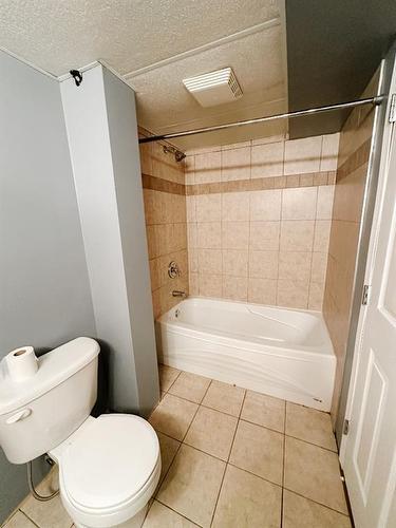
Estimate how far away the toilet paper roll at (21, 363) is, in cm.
85.3
